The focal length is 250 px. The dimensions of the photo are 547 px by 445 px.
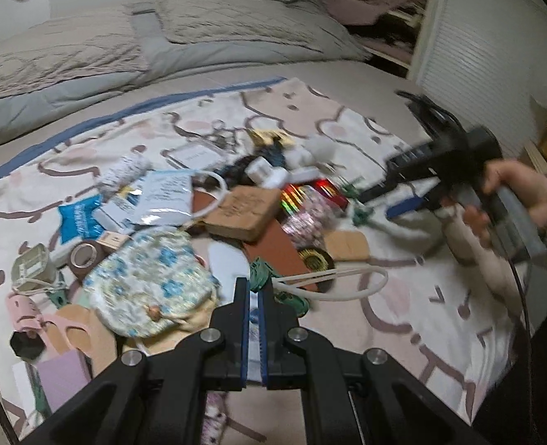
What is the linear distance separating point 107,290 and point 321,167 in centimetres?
33.2

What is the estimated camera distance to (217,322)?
89 mm

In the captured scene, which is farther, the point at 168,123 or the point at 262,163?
the point at 168,123

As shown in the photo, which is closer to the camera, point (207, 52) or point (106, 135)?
point (106, 135)

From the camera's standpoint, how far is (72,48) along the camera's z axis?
0.418m

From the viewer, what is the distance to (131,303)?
167 millimetres

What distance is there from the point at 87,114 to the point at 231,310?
0.650 metres

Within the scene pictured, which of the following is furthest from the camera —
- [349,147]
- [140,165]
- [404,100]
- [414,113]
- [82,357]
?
[404,100]

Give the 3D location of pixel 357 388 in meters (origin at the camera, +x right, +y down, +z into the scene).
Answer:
(0.028, 0.052, 0.065)

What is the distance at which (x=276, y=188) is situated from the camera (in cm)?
28.2

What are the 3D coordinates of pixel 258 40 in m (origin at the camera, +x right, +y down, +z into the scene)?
(-0.040, -0.687, 0.778)

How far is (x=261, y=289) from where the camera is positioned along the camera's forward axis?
4.57 inches

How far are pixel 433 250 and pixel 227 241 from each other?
27.1 cm

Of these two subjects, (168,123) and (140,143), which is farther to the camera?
(168,123)

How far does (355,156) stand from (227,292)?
33.3cm

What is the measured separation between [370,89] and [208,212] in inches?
31.73

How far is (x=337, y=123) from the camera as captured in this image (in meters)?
0.513

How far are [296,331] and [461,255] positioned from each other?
33.4 centimetres

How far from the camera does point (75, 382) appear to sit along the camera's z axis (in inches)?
4.41

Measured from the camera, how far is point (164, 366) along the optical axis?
0.210ft

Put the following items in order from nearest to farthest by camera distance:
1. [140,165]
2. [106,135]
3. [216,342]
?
[216,342]
[140,165]
[106,135]

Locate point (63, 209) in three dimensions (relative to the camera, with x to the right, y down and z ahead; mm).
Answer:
(-257, -17, 233)

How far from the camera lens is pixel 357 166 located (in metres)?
0.407
